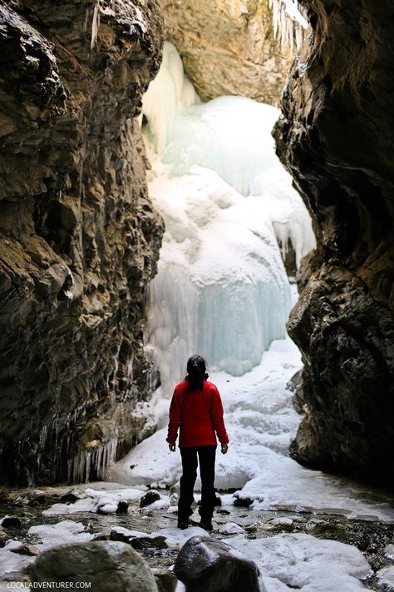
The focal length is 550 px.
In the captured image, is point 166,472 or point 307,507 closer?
point 307,507

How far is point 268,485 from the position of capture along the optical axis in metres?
6.91

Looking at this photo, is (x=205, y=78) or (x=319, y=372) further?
(x=205, y=78)

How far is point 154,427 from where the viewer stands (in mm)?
10250

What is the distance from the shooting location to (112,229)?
7.79 metres

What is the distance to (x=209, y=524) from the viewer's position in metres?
4.21

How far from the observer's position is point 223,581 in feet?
8.50

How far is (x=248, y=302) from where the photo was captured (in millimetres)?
13227

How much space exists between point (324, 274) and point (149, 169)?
8551 millimetres

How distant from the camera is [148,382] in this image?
10719 millimetres

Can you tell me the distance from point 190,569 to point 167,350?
29.8ft

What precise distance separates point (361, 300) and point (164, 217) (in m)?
8.27

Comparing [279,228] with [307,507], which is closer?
[307,507]

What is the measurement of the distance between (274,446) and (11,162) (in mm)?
6572

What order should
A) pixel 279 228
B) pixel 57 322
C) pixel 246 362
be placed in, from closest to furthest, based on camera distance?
pixel 57 322 → pixel 246 362 → pixel 279 228

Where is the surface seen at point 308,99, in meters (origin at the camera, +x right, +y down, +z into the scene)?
(1.22, -2.13, 5.96)

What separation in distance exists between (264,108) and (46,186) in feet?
43.4

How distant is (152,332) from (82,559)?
9.18 meters

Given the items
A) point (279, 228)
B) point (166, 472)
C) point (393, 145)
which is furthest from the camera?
point (279, 228)

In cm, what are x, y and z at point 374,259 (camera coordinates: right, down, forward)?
(200, -41, 618)

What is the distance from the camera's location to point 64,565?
2.29 m

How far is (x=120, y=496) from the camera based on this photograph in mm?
5781

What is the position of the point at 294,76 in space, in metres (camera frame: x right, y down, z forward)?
(1.26, -2.83, 7.07)
